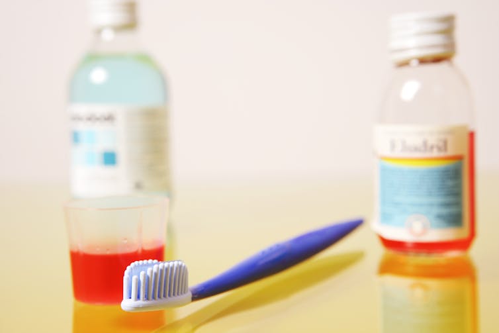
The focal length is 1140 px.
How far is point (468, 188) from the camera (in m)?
0.516
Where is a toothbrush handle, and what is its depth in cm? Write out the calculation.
Position in the image: (274, 259)
Opposite edges: (192, 296), (361, 220)
Apparent size = √((361 - 192)² + (296 - 220)²) = 185 px
Actual size ≈ 7.8 cm
Depth = focal length · actual size / apparent size = 1140 · 7.8 / 185 = 48.1 cm
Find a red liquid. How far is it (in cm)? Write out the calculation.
Position in the image: (445, 244)
Opposite edges: (423, 252), (473, 132)
Apparent size = √((473 - 423)² + (252 - 132)²) = 130 px
Actual size ≈ 5.9 cm
Depth = focal length · actual size / apparent size = 1140 · 5.9 / 130 = 51.7 cm
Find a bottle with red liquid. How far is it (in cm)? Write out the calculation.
Position in the image: (424, 142)
Opposite edges: (422, 12), (426, 253)
Apparent size = √((426 - 422)² + (253 - 12)²) = 241 px
Actual size ≈ 10.8 cm
Depth = focal length · actual size / apparent size = 1140 · 10.8 / 241 = 51.1 cm
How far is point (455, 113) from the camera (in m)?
0.553
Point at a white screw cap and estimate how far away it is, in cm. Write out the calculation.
Position in the image: (421, 36)
Opposite edges: (390, 40), (453, 32)
Apparent size = √((453 - 390)² + (40 - 32)²) = 64 px
Actual size ≈ 2.9 cm
Depth = focal length · actual size / apparent size = 1140 · 2.9 / 64 = 51.7 cm
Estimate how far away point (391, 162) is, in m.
0.517
